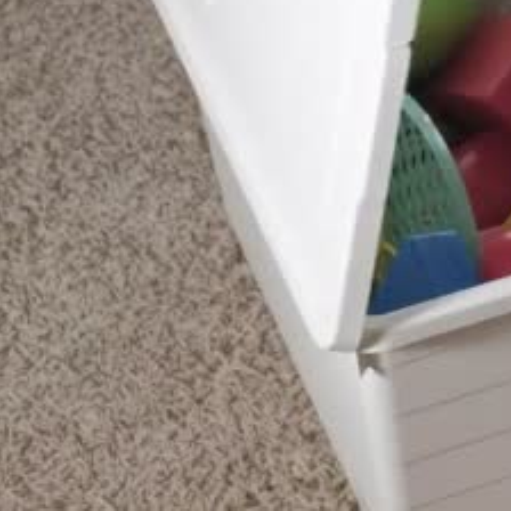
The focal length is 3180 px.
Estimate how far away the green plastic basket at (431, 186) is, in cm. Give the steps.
Edges: (408, 94), (379, 279)
Physical size ≈ 12.6 cm
Size in the image = √((408 − 379)² + (279 − 94)²) = 187 px
Depth = focal length × physical size ÷ size in the image = 3180 × 12.6 ÷ 187 = 214.3 cm
